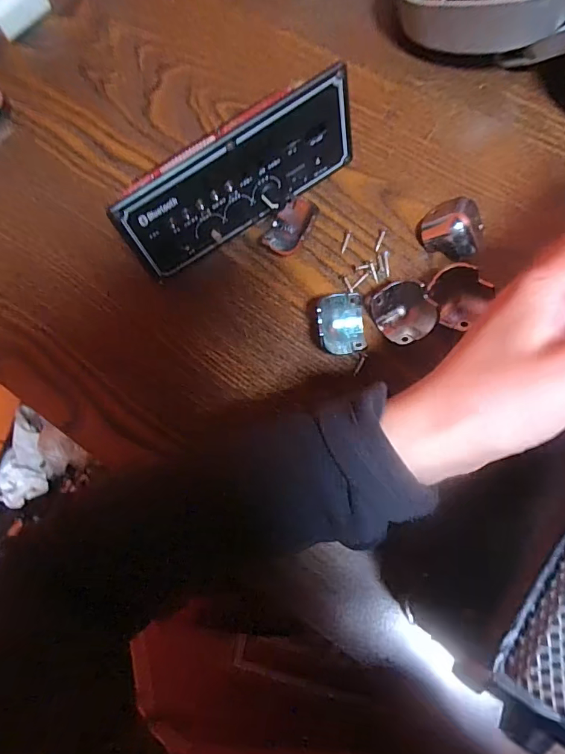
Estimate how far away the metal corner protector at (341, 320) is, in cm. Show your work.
Opposite edges: (342, 292), (341, 355)
Physical size ~ 3.7 cm
Size in the image = sqrt((342 - 341)**2 + (355 - 292)**2) = 63 px
Focal length ~ 450 px
Distance from the camera = focal length * physical size / size in the image = 450 * 3.7 / 63 = 26.4 cm
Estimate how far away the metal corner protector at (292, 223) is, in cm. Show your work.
Opposite edges: (307, 199), (272, 252)
Physical size ~ 4.0 cm
Size in the image = sqrt((307 - 272)**2 + (252 - 199)**2) = 64 px
Distance from the camera = focal length * physical size / size in the image = 450 * 4.0 / 64 = 28.1 cm
